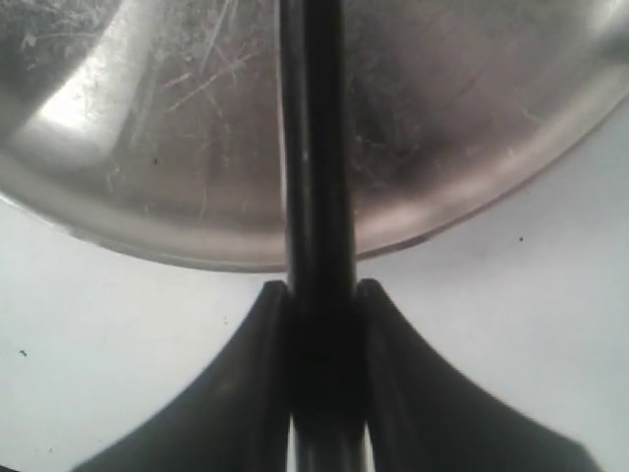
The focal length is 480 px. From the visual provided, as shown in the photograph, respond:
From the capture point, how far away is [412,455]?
66mm

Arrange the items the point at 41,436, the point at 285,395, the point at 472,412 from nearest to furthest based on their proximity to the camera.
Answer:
the point at 472,412 < the point at 285,395 < the point at 41,436

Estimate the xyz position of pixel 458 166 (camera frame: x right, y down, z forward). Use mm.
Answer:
(44, -15, 147)

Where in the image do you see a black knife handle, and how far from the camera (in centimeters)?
(314, 197), 10.4 centimeters

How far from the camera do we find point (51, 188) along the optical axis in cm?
15.4

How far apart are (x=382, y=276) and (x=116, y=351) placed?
0.108 metres

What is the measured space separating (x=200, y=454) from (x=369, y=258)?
0.326 ft

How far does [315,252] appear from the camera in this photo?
104 millimetres

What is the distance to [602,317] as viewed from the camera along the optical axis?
0.549 feet

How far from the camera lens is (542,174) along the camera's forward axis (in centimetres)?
14.9

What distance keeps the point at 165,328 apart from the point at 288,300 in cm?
9.5

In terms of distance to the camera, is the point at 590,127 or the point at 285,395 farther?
the point at 590,127

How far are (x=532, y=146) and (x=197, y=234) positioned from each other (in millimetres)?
106

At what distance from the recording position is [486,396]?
2.92 inches

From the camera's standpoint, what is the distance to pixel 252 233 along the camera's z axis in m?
0.156

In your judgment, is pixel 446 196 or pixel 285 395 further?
pixel 446 196

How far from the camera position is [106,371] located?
0.195 m

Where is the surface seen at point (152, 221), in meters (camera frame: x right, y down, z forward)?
(-0.051, 0.002, 0.156)
